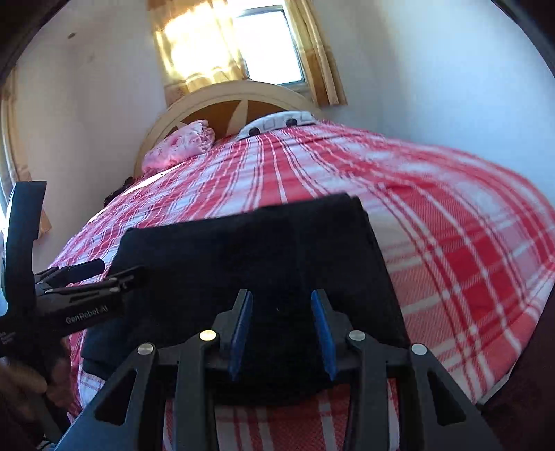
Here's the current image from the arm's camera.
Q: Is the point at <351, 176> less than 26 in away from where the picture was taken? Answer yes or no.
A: yes
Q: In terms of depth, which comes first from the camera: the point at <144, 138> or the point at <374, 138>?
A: the point at <374, 138>
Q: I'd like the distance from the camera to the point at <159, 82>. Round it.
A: 50 in
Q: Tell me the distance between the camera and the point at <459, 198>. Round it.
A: 7 in
